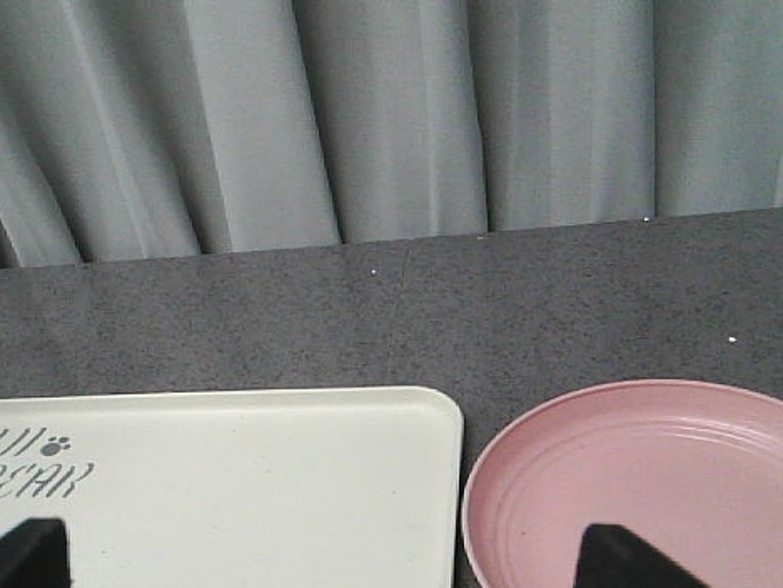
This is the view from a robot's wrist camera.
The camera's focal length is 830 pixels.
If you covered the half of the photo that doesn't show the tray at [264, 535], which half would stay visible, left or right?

Left.

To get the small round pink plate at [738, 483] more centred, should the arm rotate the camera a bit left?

No.

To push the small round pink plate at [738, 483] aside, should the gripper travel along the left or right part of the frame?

Right.

